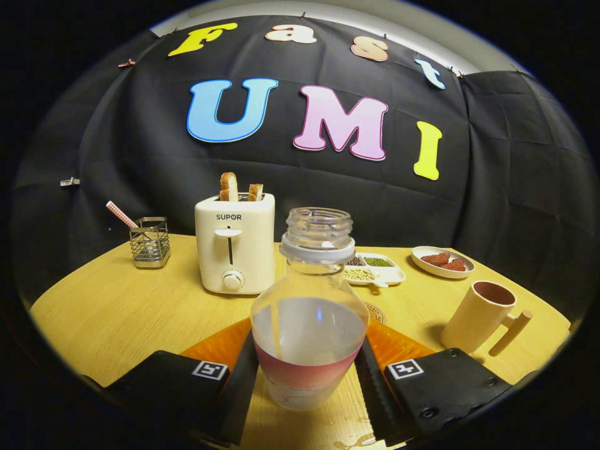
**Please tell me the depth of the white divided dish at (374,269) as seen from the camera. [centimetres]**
It's roughly 41.0 centimetres from the lens.

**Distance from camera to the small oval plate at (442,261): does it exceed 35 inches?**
Nope.

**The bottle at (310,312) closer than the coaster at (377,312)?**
Yep.

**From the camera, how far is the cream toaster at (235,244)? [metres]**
0.261 metres.

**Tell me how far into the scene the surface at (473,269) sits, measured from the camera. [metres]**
Roughly 0.383 metres.

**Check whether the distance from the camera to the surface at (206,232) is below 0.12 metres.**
Nope.

